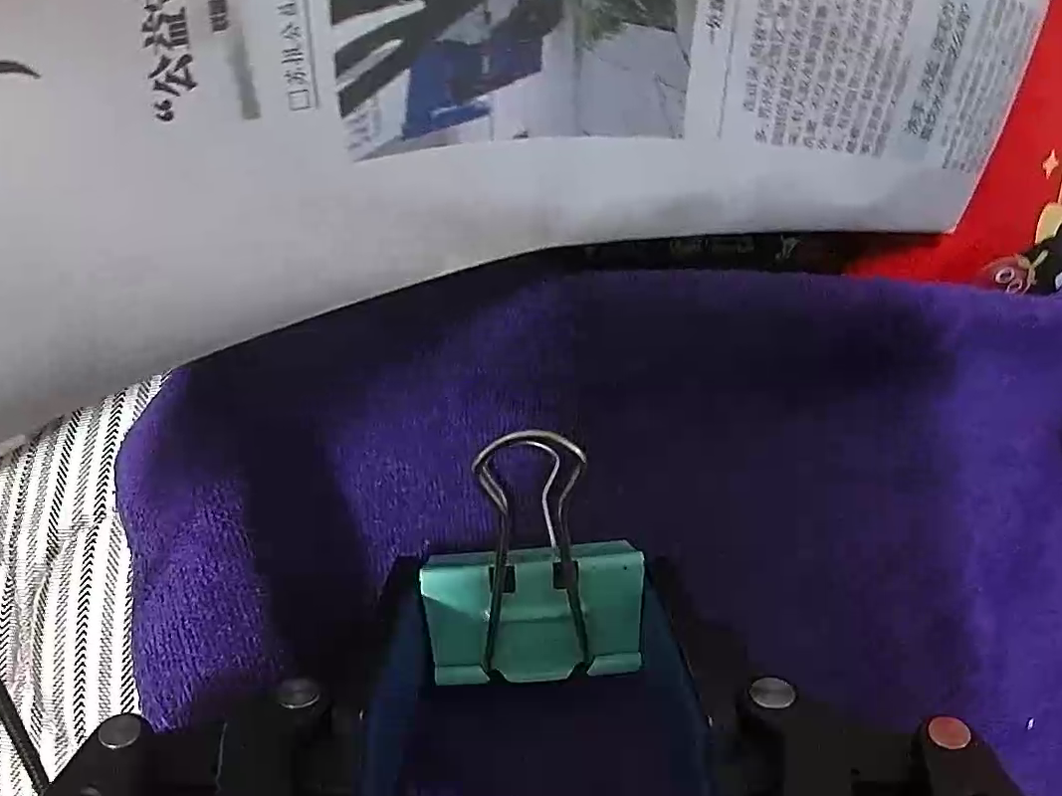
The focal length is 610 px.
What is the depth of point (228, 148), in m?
0.069
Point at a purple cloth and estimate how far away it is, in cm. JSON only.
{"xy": [849, 469], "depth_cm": 14.6}
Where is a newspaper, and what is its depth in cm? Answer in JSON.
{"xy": [174, 47], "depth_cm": 6.0}
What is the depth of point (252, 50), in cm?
6.7
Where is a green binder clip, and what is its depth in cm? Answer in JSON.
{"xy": [555, 612], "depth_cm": 11.0}
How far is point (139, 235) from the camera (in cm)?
6.1
